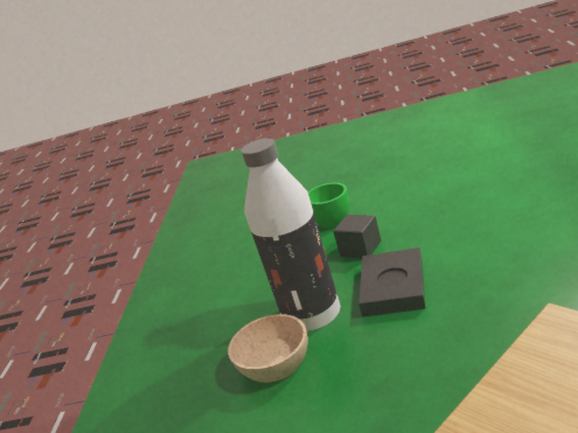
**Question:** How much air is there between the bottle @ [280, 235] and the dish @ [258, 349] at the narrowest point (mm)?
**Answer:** ~6 mm

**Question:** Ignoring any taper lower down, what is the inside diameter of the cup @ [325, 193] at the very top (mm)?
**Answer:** ~46 mm

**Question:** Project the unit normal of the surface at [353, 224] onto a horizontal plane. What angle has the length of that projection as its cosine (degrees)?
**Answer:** ~90 deg

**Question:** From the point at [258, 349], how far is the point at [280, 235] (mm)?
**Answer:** ~119 mm

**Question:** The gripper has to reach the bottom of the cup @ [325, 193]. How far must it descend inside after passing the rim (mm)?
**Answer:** ~34 mm

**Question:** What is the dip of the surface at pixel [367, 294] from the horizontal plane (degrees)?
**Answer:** ~0 deg

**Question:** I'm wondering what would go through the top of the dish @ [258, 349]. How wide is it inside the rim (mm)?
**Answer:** ~68 mm

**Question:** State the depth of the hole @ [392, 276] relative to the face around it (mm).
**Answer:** ~3 mm

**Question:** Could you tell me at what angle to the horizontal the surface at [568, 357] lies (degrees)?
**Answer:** ~0 deg

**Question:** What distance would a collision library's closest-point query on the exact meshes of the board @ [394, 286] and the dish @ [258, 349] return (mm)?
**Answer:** ~57 mm

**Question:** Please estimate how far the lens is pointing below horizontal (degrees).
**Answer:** ~26 deg

